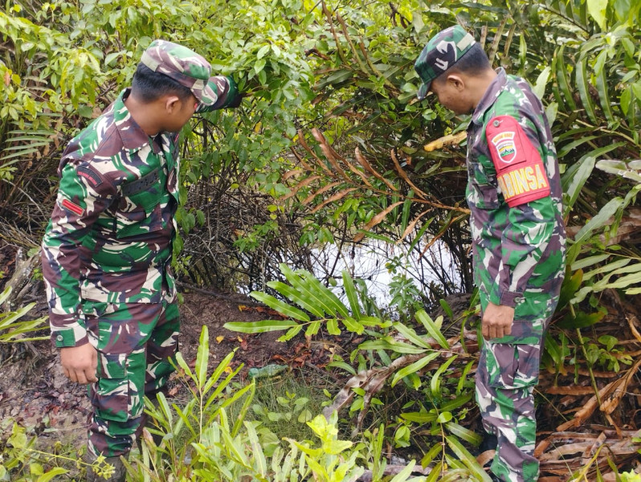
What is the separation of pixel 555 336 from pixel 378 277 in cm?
171

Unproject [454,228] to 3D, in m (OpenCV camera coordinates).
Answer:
(0.83, -0.08, 3.21)

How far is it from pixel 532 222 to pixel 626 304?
908mm

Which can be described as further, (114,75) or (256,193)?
(256,193)

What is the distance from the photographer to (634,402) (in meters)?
2.28

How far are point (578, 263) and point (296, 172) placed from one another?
130 cm

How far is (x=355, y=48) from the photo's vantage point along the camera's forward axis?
98.7 inches

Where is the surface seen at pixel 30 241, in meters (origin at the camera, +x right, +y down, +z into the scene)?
(-1.88, 0.00, 3.35)

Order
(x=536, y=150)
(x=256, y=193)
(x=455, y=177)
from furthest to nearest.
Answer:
1. (x=256, y=193)
2. (x=455, y=177)
3. (x=536, y=150)

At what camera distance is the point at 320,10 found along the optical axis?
2.64m

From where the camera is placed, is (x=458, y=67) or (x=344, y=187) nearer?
(x=458, y=67)

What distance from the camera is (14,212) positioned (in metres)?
3.47

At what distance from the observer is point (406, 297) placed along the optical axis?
3.24 meters

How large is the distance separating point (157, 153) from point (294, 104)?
25.9 inches

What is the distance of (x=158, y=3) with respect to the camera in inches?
82.0

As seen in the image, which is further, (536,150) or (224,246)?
(224,246)

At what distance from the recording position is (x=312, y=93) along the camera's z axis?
95.3 inches

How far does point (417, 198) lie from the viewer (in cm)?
287

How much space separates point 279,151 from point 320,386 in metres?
1.33

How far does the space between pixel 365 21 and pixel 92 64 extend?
4.25 feet

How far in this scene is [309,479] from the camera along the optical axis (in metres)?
1.72

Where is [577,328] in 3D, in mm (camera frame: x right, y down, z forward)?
(1093, 374, 2197)

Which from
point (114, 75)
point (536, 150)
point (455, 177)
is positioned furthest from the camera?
point (455, 177)
